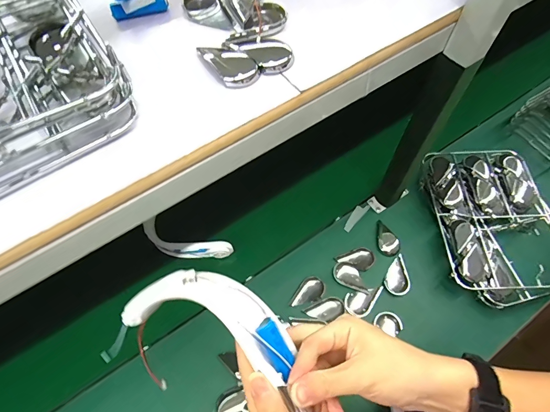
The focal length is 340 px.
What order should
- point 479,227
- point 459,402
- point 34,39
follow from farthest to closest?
point 479,227
point 34,39
point 459,402

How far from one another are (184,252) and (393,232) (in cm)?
46.6

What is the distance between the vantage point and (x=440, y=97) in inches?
21.55

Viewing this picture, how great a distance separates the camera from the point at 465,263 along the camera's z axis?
2.198ft

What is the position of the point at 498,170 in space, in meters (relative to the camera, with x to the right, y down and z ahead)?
(0.521, -0.083, 0.805)

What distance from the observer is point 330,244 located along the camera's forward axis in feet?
2.503

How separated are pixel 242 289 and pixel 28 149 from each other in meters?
0.240

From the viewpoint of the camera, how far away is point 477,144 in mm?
985

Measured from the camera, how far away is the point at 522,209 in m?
0.779

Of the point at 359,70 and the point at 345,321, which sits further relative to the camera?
the point at 359,70

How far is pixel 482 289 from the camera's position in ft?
2.185

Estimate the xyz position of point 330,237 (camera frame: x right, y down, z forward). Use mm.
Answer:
(124, 71, 775)

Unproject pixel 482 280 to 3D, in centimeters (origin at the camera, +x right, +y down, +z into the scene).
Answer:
(41.2, 14.9, 68.5)

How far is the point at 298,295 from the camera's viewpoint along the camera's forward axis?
71.1 cm

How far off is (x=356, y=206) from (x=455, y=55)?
15.75 inches

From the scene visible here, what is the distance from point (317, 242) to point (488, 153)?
0.470 meters

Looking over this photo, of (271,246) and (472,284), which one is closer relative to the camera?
(472,284)

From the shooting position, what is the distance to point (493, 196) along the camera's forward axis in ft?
2.481

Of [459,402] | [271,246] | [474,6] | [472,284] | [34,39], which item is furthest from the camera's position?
[271,246]

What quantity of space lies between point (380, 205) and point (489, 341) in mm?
351

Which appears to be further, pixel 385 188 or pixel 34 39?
pixel 385 188

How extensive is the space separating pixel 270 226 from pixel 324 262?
7.52 inches

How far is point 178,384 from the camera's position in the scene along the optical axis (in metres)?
0.648
